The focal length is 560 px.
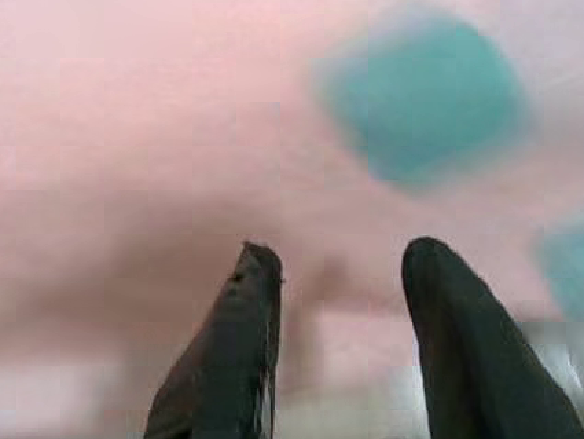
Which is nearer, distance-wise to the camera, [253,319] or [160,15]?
[253,319]

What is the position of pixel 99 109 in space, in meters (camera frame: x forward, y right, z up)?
(0.142, -0.049, 0.028)

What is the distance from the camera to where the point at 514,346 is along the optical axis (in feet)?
0.24

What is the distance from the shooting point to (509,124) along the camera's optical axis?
0.529 feet

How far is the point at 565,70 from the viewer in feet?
0.52

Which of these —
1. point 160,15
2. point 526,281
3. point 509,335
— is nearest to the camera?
point 509,335

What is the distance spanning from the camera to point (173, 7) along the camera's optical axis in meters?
0.14

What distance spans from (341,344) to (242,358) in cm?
13.1

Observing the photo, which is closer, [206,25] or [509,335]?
[509,335]

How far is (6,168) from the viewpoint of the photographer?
148 millimetres

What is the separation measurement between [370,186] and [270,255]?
0.07 m

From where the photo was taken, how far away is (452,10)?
146 mm

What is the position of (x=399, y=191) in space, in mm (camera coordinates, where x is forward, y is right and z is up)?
(165, 32, 8)

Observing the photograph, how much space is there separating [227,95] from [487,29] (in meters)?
0.07

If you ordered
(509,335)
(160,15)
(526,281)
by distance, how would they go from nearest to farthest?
(509,335), (160,15), (526,281)

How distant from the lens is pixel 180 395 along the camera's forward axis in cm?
7.0

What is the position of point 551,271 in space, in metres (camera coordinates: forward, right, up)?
(0.201, 0.093, -0.019)

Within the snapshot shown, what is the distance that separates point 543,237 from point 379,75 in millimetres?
93

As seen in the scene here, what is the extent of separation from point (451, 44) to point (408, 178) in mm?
39

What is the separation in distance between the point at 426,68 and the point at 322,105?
0.098 ft

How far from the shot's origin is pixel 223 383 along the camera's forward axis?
0.07 m

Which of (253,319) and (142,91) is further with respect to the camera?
(142,91)

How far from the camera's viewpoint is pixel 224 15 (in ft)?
0.45
